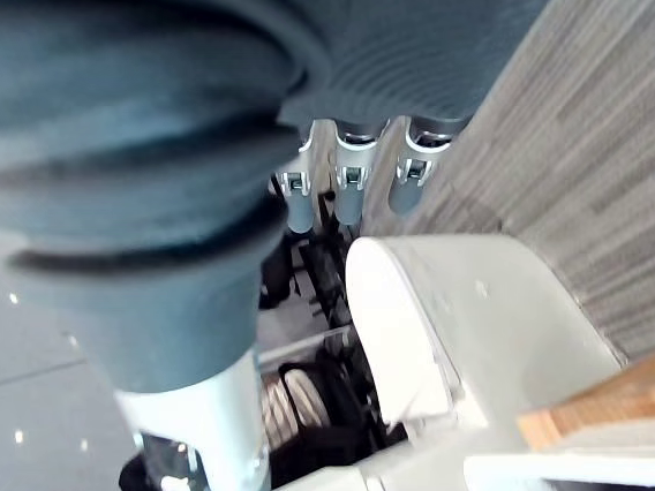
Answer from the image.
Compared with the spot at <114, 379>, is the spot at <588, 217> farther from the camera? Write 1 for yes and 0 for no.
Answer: 1
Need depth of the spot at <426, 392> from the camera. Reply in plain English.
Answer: From the look of it, the spot at <426, 392> is 62.5 cm from the camera.
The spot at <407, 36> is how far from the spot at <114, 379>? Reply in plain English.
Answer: The actual distance between the spot at <114, 379> and the spot at <407, 36> is close to 7.4 cm.
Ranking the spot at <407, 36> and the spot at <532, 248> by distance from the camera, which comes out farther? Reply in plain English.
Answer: As for the spot at <407, 36> and the spot at <532, 248>, the farther away is the spot at <532, 248>.
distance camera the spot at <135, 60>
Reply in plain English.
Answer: The z-distance from the camera to the spot at <135, 60> is 3.9 cm.
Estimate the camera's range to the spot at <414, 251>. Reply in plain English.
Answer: In camera coordinates, the spot at <414, 251> has a depth of 69.7 cm.
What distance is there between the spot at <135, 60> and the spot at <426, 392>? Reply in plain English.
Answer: The actual distance between the spot at <135, 60> and the spot at <426, 392> is close to 68.3 cm.
